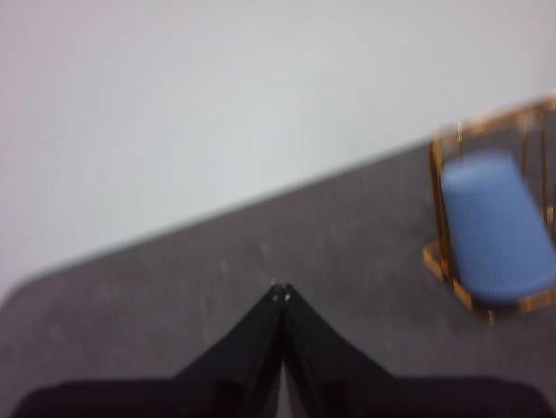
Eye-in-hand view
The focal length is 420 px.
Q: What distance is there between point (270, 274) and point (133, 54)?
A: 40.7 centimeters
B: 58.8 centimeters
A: A
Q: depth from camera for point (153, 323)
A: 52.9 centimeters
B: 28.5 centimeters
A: A
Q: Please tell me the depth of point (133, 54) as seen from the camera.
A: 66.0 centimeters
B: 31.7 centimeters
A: A
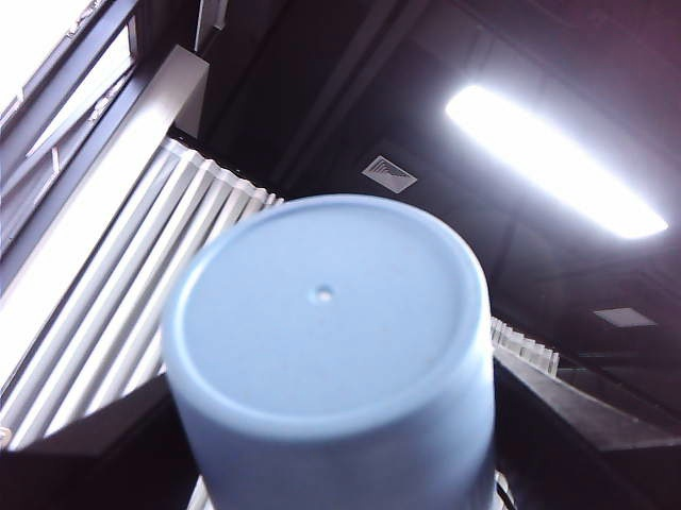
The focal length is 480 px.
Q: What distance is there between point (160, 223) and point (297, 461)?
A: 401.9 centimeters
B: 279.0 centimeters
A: B
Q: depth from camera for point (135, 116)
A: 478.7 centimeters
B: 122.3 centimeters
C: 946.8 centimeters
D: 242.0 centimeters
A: D
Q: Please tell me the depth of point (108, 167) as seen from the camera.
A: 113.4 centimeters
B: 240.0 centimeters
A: B
